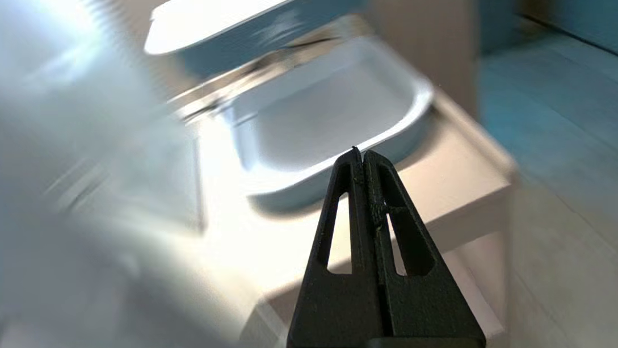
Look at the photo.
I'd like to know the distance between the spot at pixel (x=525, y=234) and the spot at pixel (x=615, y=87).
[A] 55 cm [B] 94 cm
B
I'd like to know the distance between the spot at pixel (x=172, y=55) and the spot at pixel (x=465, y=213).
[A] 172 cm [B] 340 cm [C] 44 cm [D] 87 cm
C
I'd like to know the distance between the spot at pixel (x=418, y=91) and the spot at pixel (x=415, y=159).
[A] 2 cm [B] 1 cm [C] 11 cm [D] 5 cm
C
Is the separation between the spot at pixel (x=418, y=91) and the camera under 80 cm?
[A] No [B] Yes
B
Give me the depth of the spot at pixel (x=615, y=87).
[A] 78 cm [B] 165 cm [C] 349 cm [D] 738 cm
B
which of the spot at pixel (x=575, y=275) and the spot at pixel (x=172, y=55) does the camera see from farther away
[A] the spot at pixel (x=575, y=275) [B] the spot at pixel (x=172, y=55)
A
